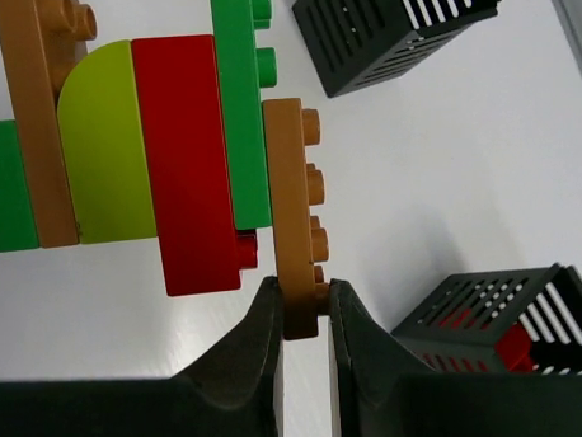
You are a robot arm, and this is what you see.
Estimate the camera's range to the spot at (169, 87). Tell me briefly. From where the picture was taken, the spot at (169, 87) is about 117 millimeters away.
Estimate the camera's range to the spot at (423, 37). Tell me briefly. From where the picture was taken, the spot at (423, 37) is about 286 millimeters away.
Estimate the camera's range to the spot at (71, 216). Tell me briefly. From where the picture was taken, the spot at (71, 216) is about 123 millimeters away.
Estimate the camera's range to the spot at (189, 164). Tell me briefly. From where the picture was taken, the spot at (189, 164) is about 121 millimeters away.
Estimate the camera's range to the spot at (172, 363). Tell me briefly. From where the picture was taken, the spot at (172, 363) is about 302 millimeters away.
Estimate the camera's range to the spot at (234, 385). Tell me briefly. From where the picture was taken, the spot at (234, 385) is about 73 millimeters away.
